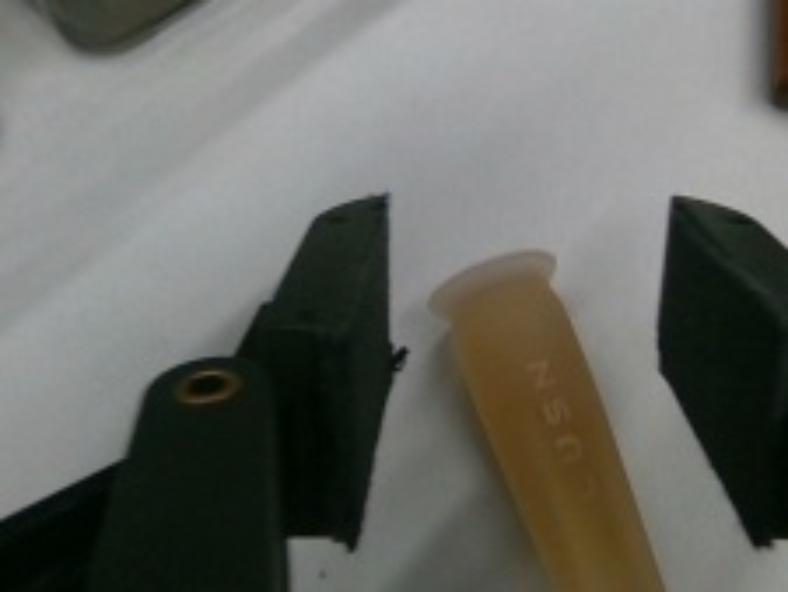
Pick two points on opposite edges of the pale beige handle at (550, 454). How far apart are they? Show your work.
Actual span ≈ 1.6 cm
Opposite edges: (501, 472), (610, 434)
Span in the image = sqrt((610 - 501)^2 + (472 - 434)^2) = 115 px
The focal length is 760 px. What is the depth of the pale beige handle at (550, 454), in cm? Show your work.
Depth = focal length * actual span / span in the image = 760 * 1.6 / 115 = 10.6 cm
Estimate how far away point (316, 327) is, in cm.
7.1
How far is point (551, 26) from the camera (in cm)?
16.1
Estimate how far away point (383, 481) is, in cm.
11.3
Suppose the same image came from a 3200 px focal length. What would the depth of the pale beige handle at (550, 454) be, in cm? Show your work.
Depth = focal length * actual span / span in the image = 3200 * 1.6 / 115 = 44.5 cm
